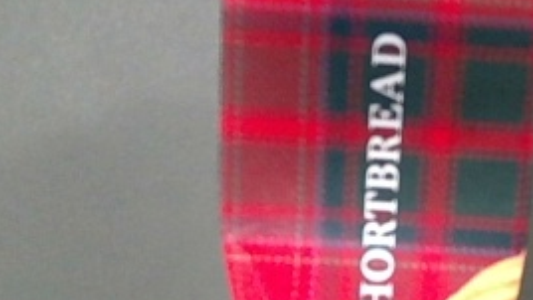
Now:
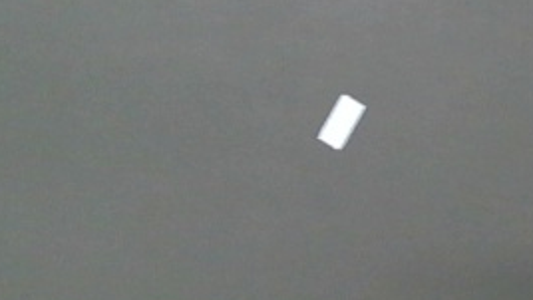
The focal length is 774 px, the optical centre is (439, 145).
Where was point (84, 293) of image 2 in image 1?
out of view
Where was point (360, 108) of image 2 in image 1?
hidden
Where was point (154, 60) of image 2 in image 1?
out of view
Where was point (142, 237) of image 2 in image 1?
out of view
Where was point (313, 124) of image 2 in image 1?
out of view
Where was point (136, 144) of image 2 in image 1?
out of view
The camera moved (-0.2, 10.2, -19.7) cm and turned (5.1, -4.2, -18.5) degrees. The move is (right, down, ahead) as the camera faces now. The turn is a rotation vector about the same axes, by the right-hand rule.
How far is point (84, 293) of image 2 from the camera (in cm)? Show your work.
Same point in image 1: out of view, so can't triangulate
Estimated depth ≈ 58.6 cm
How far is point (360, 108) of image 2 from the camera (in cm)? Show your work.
Same point in image 1: hidden, so can't triangulate
Estimated depth ≈ 56.4 cm
